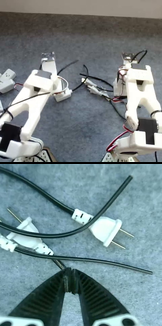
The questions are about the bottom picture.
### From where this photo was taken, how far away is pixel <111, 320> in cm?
7.5 cm.

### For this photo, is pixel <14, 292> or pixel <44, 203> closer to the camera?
Pixel <44, 203>.

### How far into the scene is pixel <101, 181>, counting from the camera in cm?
11.8 cm.

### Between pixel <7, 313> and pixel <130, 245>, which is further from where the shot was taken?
Pixel <7, 313>.

